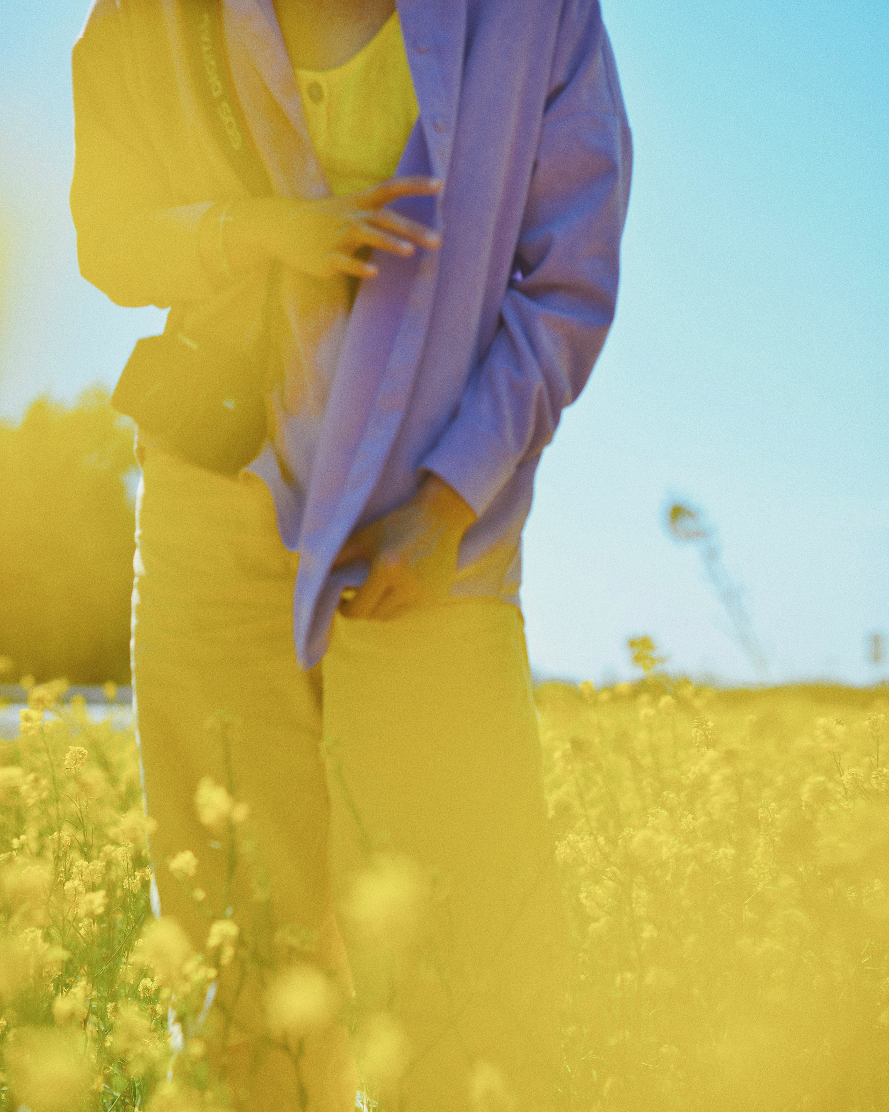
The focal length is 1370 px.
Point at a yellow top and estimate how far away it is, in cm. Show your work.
Pixel: (362, 111)
Endpoints: (338, 196), (396, 11)
Apparent size = √((396 − 338)² + (196 − 11)²) = 194 px
Real size ≈ 19.2 cm
Depth = focal length × real size ÷ apparent size = 1370 × 19.2 ÷ 194 = 135.6 cm
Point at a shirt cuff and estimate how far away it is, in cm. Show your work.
Pixel: (471, 463)
Endpoints: (443, 433), (498, 493)
Apparent size = √((498 − 443)² + (493 − 433)²) = 81 px
Real size ≈ 7.5 cm
Depth = focal length × real size ÷ apparent size = 1370 × 7.5 ÷ 81 = 126.9 cm
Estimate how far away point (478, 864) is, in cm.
125.5
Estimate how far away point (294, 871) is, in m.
1.379
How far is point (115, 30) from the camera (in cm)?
143.0
